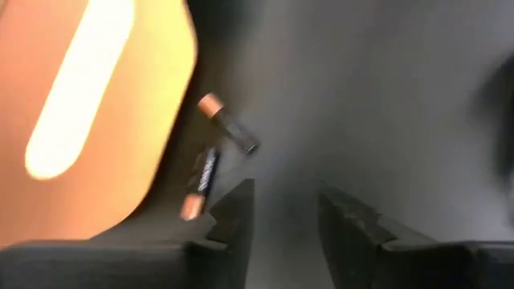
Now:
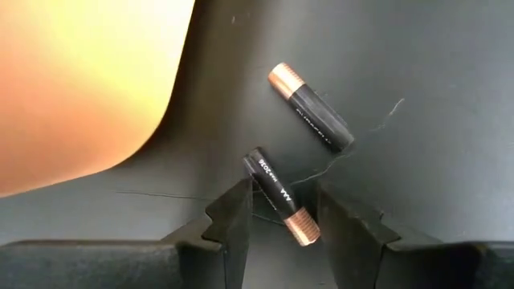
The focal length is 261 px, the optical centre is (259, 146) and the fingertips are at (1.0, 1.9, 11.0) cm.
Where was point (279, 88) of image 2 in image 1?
[206, 112]
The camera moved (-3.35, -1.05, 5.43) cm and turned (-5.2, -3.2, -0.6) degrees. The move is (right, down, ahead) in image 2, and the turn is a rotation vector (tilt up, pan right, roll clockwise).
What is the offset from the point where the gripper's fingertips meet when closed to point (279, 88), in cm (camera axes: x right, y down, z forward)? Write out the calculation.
Same point in image 1: (206, 112)
Lens distortion: small
With the camera's turn undone = (206, 112) rotated by (5.2, 3.2, 0.6) degrees = (221, 88)
Shift in x = 221 - 279 = -58 px
Pixels from centre = 221 - 259 = -38 px
Depth = (focal length · move right - pixels from centre · move ahead) / shift = (261 · (-3.35) - (-38) · 5.43) / (-58) = (-874.35 - (-206.34)) / (-58) = -668.01 / (-58) = 11.5 cm
Right of the camera = (x - centre x) · depth / focal length = (279 - 259) · 11.5 / 261 = 0.9 cm
Down from the camera = (y - centre y) · depth / focal length = (88 - 146) · 11.5 / 261 = -2.6 cm
From the fingertips = (right, down, depth) - fingertips = (0.9, -2.6, 11.5) - (1.0, 1.9, 11.0) = (-0.1, -4.5, 0.5) cm
Is that point where the fingertips would close? no
